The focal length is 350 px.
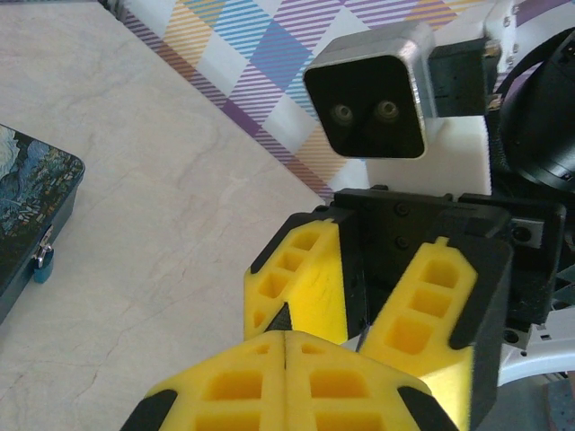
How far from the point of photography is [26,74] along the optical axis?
0.46 meters

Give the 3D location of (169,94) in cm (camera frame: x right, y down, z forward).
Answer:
(-19.1, -20.6, 59.3)

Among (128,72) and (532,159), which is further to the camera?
(128,72)

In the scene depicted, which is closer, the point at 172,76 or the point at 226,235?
the point at 226,235

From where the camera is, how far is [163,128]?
536mm

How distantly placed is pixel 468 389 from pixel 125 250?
0.38 m

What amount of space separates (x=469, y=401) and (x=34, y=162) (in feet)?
1.19

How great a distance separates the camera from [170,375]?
343 millimetres

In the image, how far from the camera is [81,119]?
18.19 inches

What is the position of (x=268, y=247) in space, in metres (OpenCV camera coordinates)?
(-0.006, 0.013, 0.145)

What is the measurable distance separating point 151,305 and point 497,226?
34.5 centimetres

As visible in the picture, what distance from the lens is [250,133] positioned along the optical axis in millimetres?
733

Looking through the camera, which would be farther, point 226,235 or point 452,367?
point 226,235

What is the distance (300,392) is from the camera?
6.2 cm

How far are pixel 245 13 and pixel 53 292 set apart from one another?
21.15 inches

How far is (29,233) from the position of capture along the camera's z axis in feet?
0.90

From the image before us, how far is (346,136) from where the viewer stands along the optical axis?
0.14 metres

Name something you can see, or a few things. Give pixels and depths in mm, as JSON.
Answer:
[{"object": "tiny blue padlock", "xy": [41, 264], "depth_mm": 308}, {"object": "blue painted tin", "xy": [27, 202], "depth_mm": 288}]
